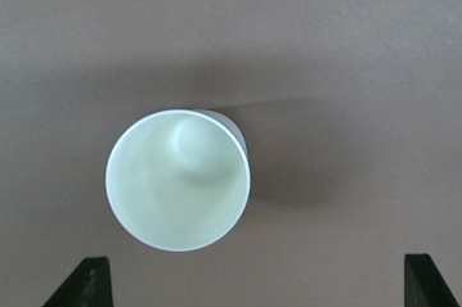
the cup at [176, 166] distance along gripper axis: 17.6 cm
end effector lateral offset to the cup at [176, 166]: Left: 6.5 cm
